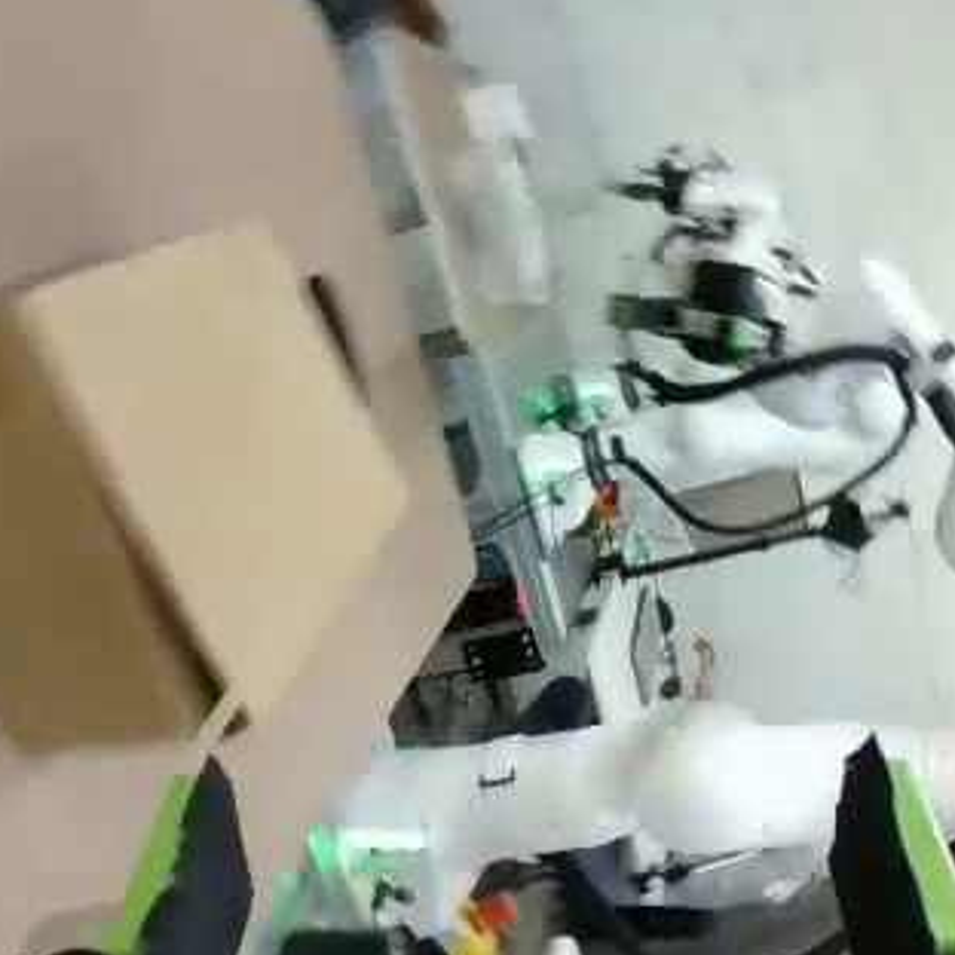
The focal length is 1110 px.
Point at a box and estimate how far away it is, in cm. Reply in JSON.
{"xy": [151, 485], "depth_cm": 40.6}
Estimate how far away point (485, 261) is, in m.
2.003
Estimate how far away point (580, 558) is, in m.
2.252
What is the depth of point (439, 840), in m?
0.952
